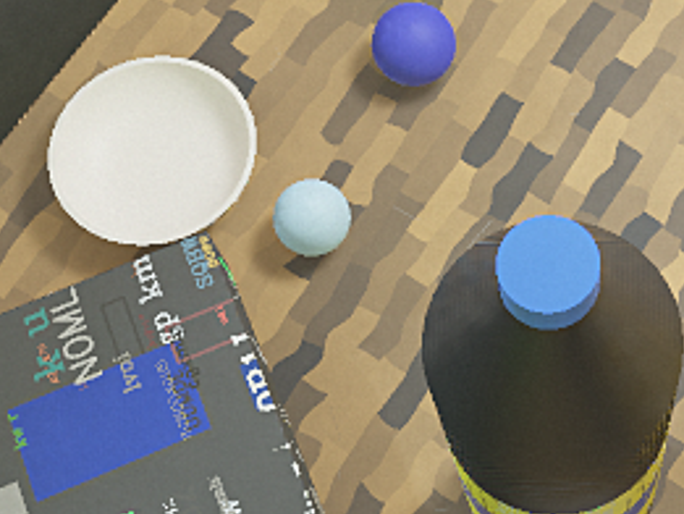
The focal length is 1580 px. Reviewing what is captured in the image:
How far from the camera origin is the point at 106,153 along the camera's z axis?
0.827m

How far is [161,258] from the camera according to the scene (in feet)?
2.474

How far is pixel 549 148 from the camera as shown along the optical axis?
0.800m

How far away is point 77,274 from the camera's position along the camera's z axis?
0.813 meters
